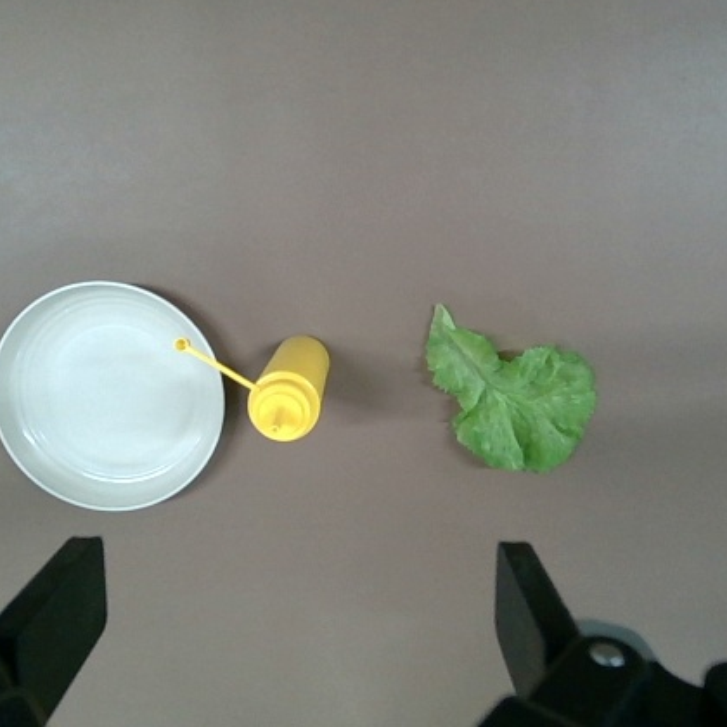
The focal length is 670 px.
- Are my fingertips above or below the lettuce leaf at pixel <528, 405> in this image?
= below
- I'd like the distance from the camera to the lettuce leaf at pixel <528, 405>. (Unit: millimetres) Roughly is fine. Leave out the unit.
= 565
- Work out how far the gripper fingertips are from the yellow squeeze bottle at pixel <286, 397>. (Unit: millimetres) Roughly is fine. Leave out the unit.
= 266
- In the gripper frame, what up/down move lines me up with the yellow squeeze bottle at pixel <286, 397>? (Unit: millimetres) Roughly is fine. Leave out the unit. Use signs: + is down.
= 24
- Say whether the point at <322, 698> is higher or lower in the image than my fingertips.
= lower
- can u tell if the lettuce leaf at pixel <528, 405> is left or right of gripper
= right
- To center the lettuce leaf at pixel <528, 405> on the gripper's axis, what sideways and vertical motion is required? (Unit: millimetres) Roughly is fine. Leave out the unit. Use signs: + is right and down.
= 165, 64
